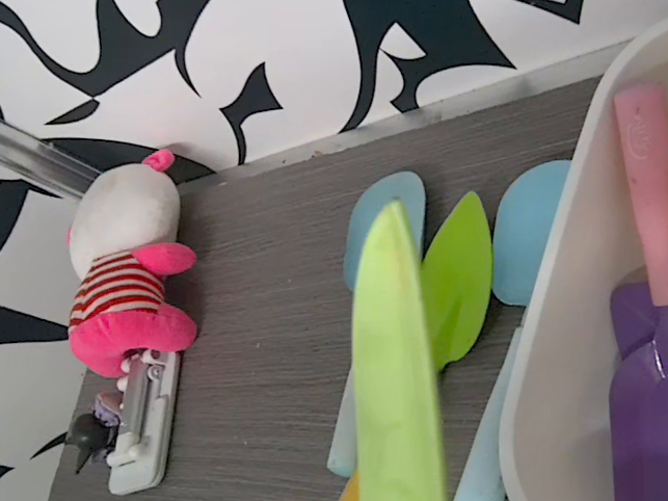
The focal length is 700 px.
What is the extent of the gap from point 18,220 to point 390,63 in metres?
0.474

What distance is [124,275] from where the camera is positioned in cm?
64.9

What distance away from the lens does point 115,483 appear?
647mm

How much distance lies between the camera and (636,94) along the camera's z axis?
0.317 meters

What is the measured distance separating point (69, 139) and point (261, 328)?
12.90 inches

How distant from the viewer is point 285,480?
0.521m

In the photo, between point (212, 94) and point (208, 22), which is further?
point (212, 94)

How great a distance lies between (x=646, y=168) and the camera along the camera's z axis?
31.0 centimetres

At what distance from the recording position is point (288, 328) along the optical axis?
0.580 meters

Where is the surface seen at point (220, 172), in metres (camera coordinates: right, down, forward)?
(-0.112, -0.078, 0.773)

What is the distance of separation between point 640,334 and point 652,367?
0.66 inches

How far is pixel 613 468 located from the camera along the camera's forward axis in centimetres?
31.2

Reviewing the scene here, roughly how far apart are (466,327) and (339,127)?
0.265 m

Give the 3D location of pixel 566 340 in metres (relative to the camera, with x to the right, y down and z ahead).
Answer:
(0.112, 0.040, 0.321)

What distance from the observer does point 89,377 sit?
78.4 cm

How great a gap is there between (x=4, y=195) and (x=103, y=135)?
13.0 centimetres

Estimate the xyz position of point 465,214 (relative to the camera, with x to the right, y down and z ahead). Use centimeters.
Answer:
(8.8, -2.2, 45.1)

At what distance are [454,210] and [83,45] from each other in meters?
0.346

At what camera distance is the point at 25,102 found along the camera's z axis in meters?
0.742
